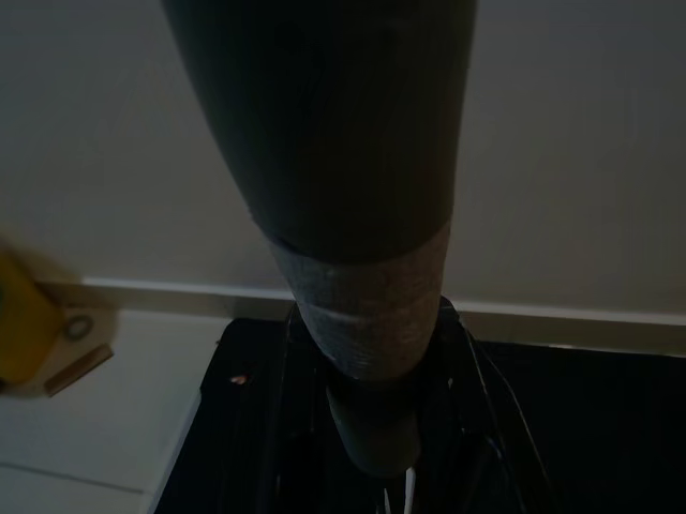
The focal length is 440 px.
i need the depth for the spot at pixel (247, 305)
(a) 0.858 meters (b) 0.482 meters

(a) 0.858 meters

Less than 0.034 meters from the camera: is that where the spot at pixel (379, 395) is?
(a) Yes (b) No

(b) No

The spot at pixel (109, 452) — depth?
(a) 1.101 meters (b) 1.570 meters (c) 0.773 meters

(c) 0.773 meters

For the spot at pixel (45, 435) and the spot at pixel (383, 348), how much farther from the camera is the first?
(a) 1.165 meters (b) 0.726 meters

(b) 0.726 meters

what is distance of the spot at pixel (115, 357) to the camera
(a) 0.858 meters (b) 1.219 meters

(a) 0.858 meters

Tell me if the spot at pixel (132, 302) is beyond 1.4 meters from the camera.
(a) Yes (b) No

(b) No

